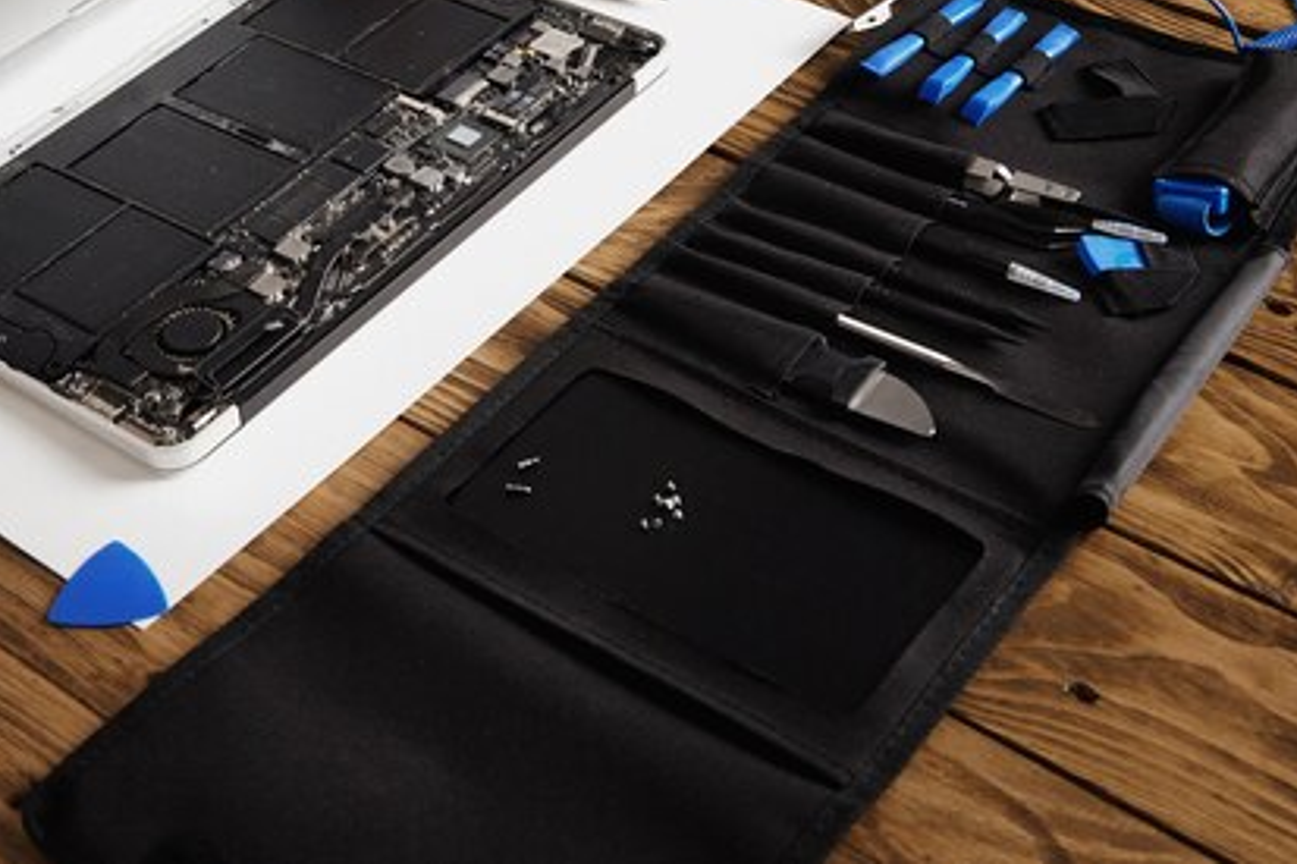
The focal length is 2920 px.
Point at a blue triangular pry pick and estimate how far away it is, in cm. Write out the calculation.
Position in the image: (108, 592)
Edge pixels: (48, 611), (155, 576)
Size in pixels = sqrt((155 - 48)^2 + (611 - 576)^2) = 113 px
Physical size: about 4.6 cm
Depth = focal length * physical size / size in pixels = 2920 * 4.6 / 113 = 118.9 cm
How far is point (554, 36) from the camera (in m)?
1.432
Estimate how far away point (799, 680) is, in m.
1.132
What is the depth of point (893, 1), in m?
1.469
